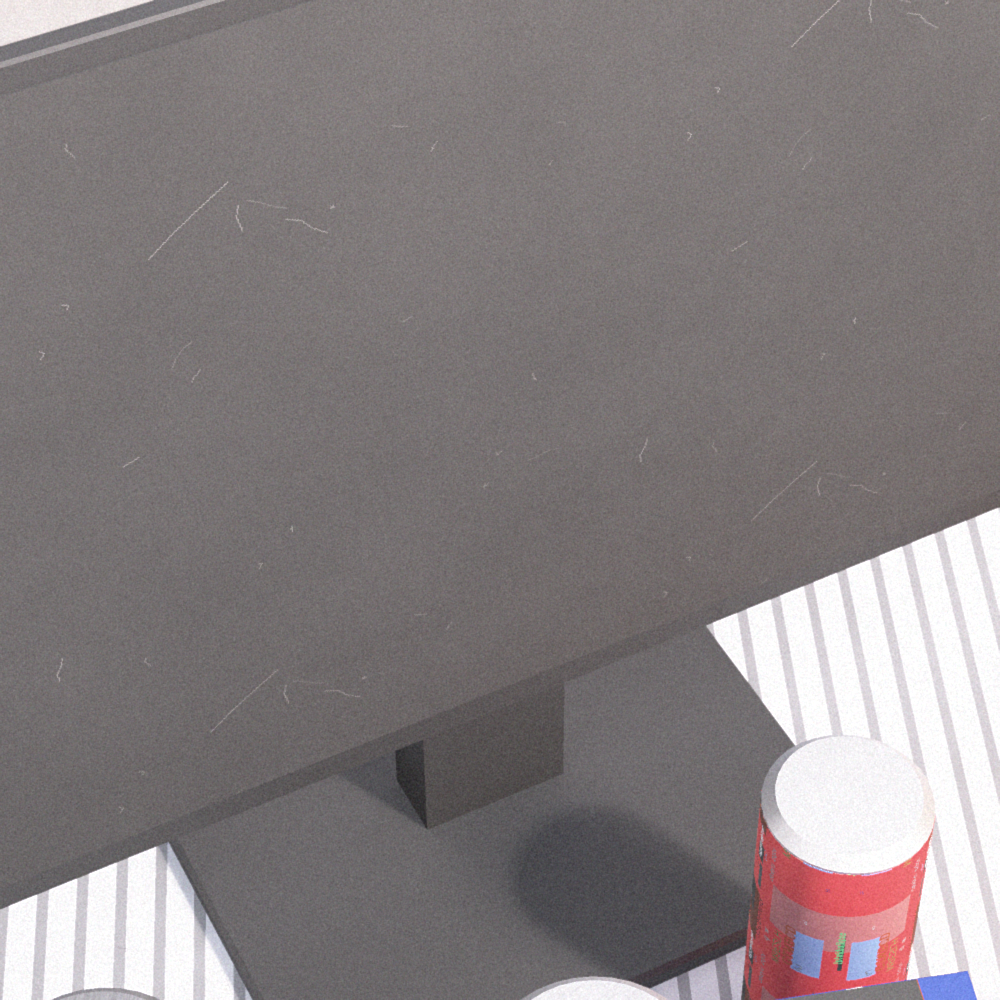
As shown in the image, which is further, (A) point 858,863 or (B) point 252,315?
(A) point 858,863

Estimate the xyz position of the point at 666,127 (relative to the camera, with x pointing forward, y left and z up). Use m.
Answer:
(0.794, -0.048, 0.107)

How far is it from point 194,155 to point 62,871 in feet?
0.91

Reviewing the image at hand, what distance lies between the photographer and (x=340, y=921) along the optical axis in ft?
3.16

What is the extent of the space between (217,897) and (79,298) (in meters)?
0.31

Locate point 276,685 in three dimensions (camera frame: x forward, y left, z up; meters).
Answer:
(0.878, 0.071, -0.059)

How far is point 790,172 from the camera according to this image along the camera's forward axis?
0.83 metres

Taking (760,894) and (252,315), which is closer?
(252,315)

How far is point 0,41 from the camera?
91.86 inches

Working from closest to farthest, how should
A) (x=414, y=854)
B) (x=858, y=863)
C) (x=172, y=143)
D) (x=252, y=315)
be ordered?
(x=172, y=143), (x=252, y=315), (x=858, y=863), (x=414, y=854)

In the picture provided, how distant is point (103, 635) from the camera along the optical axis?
824 mm

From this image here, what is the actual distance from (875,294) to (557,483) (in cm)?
12.0

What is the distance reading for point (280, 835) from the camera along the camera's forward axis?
988mm

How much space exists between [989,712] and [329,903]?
260 mm

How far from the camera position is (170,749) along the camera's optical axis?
0.87m

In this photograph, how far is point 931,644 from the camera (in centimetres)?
106.0

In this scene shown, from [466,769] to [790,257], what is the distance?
0.23m

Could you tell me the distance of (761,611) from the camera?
107.2 centimetres

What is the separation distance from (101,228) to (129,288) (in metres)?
0.02

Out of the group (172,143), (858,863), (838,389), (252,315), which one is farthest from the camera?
(838,389)

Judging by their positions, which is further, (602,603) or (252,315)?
(602,603)

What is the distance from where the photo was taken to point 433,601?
0.89 m

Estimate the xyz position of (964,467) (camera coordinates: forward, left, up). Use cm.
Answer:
(97.9, -16.4, 1.1)
